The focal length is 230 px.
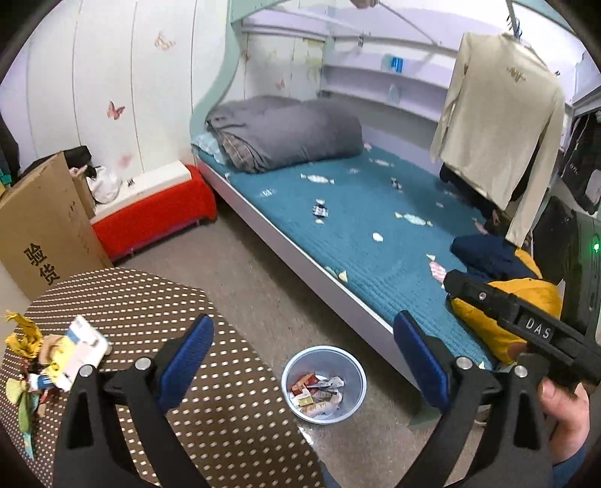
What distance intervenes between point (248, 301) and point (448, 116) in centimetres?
114.0

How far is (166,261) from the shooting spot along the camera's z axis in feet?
3.95

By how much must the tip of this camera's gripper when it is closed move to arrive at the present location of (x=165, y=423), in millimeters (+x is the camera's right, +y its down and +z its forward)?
(-39, 14, -88)

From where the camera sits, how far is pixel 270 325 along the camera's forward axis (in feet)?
3.23

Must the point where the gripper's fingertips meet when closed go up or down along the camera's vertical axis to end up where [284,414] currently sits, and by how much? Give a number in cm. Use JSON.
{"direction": "down", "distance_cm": 11.6}

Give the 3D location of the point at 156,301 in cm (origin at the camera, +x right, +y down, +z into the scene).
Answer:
(-18.7, 6.5, 24.6)

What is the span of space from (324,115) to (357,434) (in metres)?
1.59

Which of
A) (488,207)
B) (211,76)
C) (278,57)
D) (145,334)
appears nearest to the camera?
(145,334)

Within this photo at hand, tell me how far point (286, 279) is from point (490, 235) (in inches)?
38.04

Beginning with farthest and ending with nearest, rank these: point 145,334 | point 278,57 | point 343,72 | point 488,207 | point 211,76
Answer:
1. point 343,72
2. point 278,57
3. point 211,76
4. point 488,207
5. point 145,334

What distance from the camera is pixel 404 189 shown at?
1.12 m

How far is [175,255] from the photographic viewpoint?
124.8cm

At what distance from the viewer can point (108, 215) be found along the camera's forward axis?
3.088 ft

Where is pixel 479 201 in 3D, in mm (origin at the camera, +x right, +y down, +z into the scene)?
(1017, -281, 1020)

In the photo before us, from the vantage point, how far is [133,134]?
102.6 cm

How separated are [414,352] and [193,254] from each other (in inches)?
53.98

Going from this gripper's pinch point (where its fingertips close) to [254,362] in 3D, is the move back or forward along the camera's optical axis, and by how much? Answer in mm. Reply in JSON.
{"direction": "forward", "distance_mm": 79}

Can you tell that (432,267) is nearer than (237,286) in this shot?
Yes

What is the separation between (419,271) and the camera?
0.69 metres

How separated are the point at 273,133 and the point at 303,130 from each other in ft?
0.58

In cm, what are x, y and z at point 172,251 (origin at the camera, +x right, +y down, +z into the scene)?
(-80.2, 0.7, 126.6)

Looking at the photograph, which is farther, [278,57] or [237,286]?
[278,57]

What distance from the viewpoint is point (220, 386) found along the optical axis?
0.19 meters

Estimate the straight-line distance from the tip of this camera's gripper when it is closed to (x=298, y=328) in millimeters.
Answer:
909

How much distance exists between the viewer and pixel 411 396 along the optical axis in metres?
0.75

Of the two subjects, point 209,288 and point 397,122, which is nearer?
point 209,288

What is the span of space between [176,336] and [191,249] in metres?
1.20
